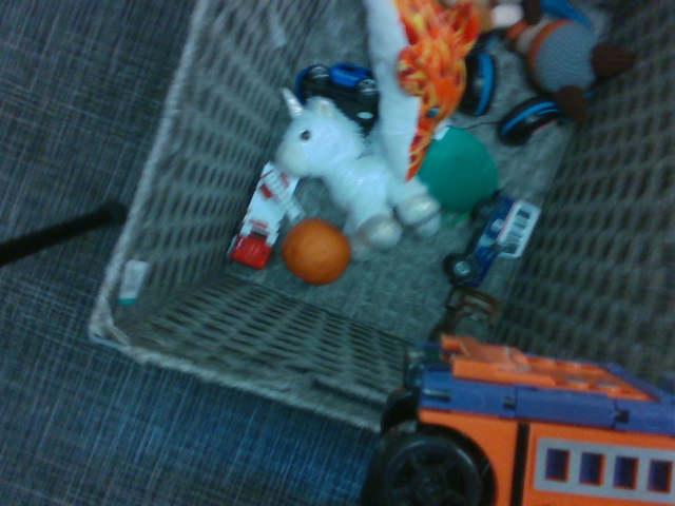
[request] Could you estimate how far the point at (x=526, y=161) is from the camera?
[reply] 631 millimetres
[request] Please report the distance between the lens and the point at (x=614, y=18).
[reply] 623 millimetres
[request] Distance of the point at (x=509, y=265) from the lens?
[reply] 640 millimetres
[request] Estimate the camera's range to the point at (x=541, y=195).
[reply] 634 millimetres
